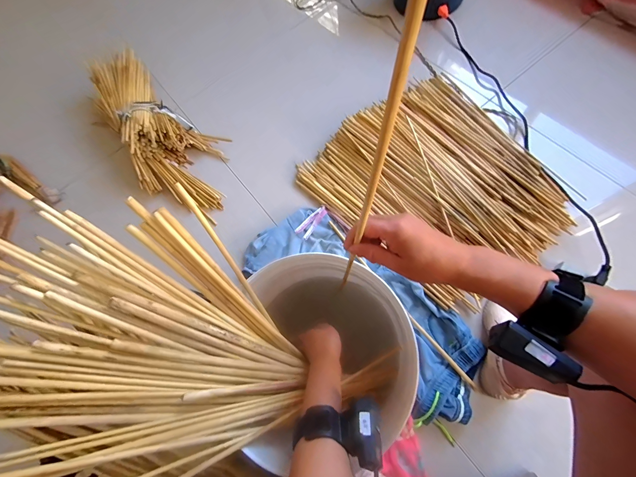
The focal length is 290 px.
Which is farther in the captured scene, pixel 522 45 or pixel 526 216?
pixel 522 45

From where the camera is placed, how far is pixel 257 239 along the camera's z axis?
88.4 cm

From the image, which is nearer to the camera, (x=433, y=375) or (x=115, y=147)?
(x=433, y=375)

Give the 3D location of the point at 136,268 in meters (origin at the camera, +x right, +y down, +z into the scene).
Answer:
(-0.243, 0.040, 0.385)

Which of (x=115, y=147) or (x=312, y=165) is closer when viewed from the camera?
(x=312, y=165)

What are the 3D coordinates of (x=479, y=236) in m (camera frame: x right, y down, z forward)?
(0.420, -0.006, 0.748)

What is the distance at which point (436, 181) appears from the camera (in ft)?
2.624

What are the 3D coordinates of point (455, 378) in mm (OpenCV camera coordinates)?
(325, 331, 678)

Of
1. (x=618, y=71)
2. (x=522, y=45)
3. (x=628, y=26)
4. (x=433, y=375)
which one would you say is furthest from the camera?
(x=522, y=45)

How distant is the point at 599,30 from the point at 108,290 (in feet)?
5.363

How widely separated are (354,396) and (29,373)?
16.83 inches

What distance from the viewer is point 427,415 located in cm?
64.9

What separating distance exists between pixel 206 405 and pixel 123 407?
0.097 m

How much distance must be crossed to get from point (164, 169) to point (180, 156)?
0.229 ft

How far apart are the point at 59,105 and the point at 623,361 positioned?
2.534 metres

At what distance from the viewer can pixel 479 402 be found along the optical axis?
67.5 centimetres

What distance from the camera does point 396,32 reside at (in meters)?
1.089

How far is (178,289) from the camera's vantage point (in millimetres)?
410

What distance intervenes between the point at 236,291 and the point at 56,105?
2219 mm

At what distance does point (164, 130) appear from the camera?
37.29 inches

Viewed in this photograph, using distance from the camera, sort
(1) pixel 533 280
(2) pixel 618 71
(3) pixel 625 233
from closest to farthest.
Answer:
1. (1) pixel 533 280
2. (3) pixel 625 233
3. (2) pixel 618 71

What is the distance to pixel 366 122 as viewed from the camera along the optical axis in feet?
2.952

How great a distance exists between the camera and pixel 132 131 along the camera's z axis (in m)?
0.913
